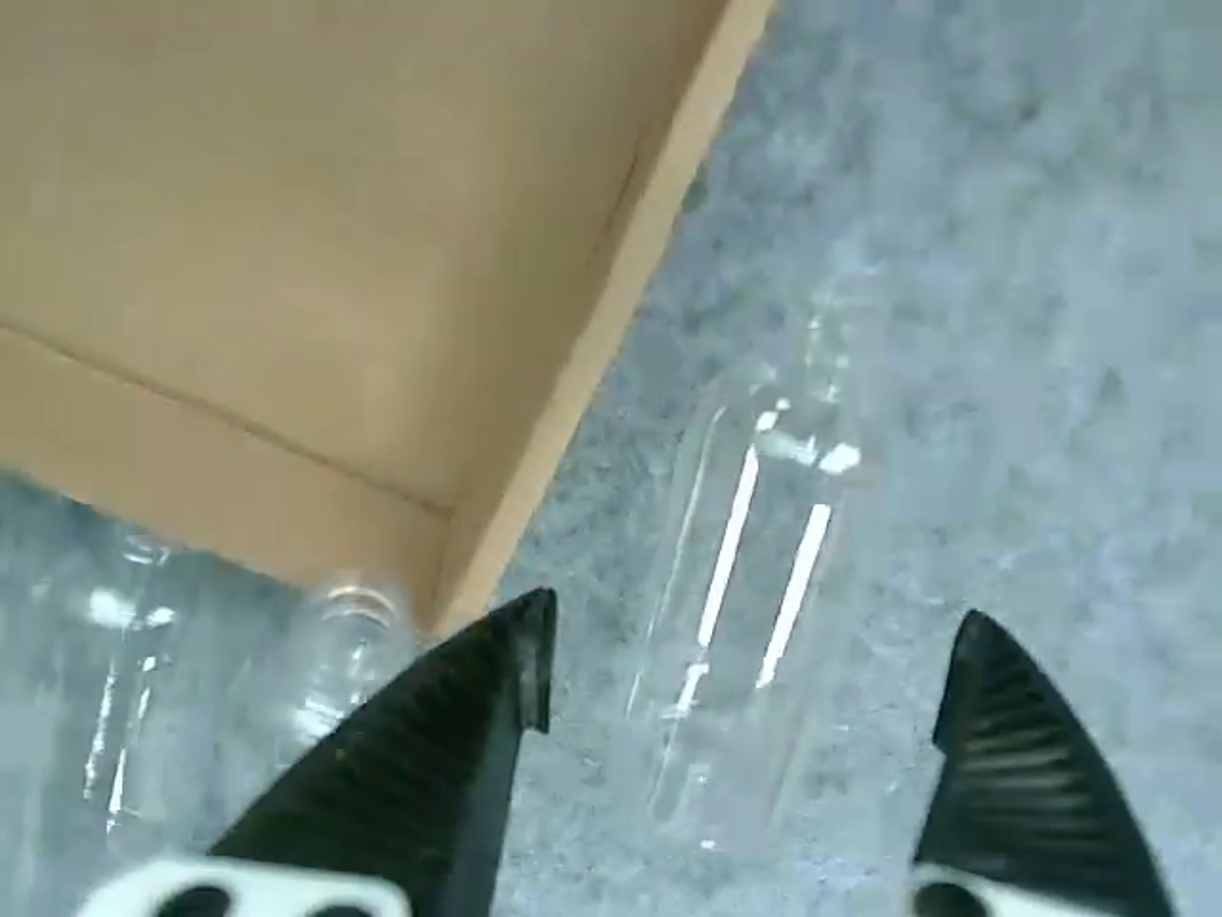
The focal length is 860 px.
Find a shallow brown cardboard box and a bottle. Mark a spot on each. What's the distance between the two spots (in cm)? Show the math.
Shallow brown cardboard box: pixel (333, 249), depth ≈ 16.8 cm
Bottle: pixel (745, 635), depth ≈ 20.0 cm
Gap in the image plane ≈ 11.7 cm
Depth gap = 20.0 − 16.8 = 3.2 cm
Distance = √(gap in the image plane² + depth gap²) = √(11.7² + 3.2²) = 12.1 cm
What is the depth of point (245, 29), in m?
0.15
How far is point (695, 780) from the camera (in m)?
0.22
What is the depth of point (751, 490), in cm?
18.6
